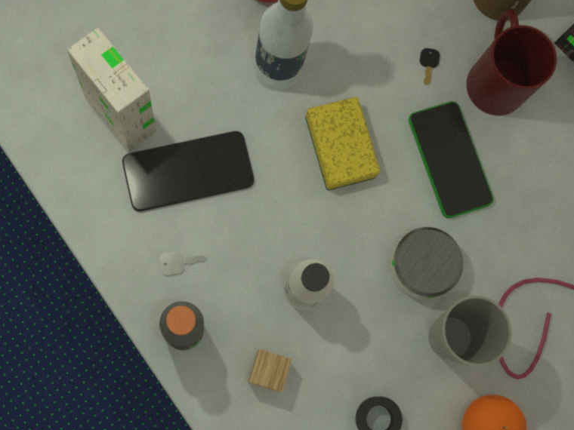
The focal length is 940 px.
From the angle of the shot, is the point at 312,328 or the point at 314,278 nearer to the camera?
the point at 314,278

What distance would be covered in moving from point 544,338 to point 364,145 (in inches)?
12.70

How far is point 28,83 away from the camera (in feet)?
3.796

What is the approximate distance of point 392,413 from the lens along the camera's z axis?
1101 millimetres

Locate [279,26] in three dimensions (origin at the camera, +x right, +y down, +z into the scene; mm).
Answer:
(-9, -205, 1020)

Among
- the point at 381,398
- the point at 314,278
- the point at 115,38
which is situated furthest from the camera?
the point at 115,38

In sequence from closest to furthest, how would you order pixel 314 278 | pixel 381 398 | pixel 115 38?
pixel 314 278
pixel 381 398
pixel 115 38

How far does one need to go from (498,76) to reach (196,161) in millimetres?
375

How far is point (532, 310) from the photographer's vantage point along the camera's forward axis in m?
1.159

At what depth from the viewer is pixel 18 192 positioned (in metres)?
1.956

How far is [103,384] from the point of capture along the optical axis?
1.896 meters

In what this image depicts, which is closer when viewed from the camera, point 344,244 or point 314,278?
point 314,278

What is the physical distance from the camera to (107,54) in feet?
3.295

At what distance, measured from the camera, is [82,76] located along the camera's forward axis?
1.042 meters

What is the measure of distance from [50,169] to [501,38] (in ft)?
1.866

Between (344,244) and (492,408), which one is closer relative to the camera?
(492,408)

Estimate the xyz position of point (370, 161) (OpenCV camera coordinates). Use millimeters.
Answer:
(102, -65, 1144)

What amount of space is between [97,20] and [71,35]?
0.038 meters

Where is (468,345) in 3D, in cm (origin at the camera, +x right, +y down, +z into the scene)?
(22.0, 15.8, 113.9)

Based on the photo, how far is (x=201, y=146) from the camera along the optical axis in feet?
3.782

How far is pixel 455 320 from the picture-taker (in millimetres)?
1144

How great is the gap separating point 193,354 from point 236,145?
0.856 ft

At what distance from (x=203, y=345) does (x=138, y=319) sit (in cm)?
8.3
